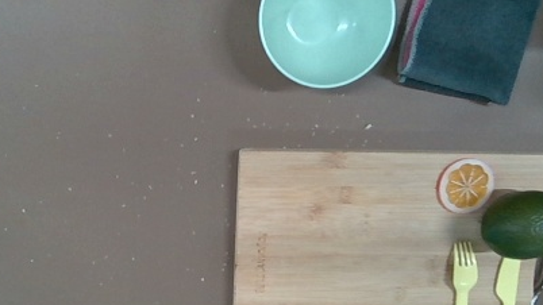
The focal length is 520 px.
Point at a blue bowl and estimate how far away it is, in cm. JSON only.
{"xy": [326, 10], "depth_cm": 48.8}
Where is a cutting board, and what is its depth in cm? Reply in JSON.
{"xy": [345, 232], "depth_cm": 54.3}
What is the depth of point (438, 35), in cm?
49.1
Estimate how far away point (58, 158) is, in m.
0.54
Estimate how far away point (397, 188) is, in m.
0.53
